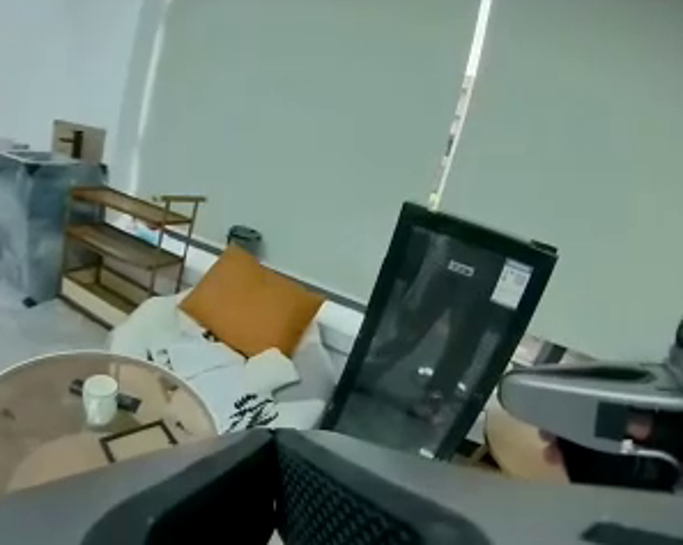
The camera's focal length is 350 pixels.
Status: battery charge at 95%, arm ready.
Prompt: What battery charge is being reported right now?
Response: 95%

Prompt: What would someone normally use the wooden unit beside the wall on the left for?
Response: It is a set of shelves, normally used for storing or displaying things.

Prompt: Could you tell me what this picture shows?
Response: It shows a tilted view of a room with a table, an orange cushion on a pale seat, a wooden shelf, a dark-framed glass-fronted object and large pale blinds, with parts of a gripper in the foreground.

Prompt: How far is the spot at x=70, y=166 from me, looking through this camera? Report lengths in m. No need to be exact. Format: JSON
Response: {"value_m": 1.4}

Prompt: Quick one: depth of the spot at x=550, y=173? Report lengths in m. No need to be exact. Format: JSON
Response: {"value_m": 1.5}

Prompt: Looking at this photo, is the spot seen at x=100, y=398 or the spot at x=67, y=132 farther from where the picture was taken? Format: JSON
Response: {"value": "spot at x=67, y=132"}

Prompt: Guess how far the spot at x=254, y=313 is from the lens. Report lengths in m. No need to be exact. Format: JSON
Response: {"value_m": 1.4}

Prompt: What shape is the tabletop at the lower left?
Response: The tabletop is round.

